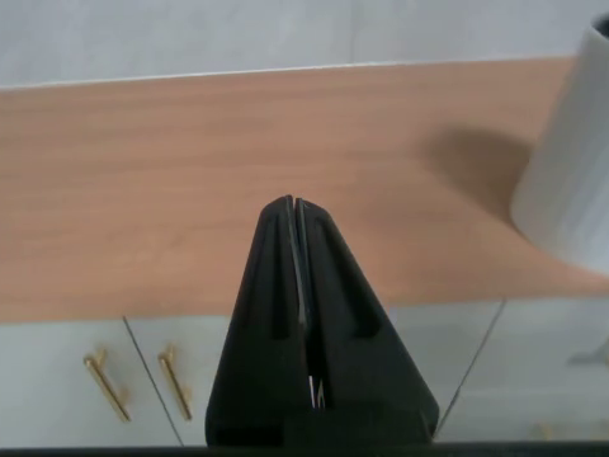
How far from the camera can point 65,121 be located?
65.4 cm

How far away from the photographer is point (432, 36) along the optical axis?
2.671 feet

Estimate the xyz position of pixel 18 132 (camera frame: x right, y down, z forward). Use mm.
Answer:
(-469, -158, 628)

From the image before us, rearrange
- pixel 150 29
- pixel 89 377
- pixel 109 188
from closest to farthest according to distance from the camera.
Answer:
pixel 89 377 < pixel 109 188 < pixel 150 29

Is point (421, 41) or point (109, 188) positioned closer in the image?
point (109, 188)

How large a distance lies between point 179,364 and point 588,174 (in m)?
0.406

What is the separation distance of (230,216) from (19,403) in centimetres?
33.0

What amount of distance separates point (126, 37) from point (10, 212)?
0.423 m

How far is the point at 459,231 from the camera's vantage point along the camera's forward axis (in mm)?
427

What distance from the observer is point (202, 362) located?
0.407 meters

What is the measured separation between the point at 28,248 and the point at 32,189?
0.123 m

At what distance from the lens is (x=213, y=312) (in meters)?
0.353

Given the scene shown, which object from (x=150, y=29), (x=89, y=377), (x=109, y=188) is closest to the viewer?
(x=89, y=377)

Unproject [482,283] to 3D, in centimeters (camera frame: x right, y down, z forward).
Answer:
(15.5, 4.9, 37.5)

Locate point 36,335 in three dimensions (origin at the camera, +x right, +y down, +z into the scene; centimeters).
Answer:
(-25.0, 10.0, 35.6)

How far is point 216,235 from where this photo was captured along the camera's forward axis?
16.90 inches

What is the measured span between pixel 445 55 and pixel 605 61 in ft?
1.901

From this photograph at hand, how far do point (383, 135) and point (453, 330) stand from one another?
0.942 feet

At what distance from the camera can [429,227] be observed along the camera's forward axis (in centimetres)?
43.2

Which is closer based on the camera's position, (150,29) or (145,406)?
(145,406)

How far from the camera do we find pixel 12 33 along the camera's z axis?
0.694 metres

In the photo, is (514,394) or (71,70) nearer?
(514,394)

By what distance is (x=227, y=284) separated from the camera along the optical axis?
1.236 feet
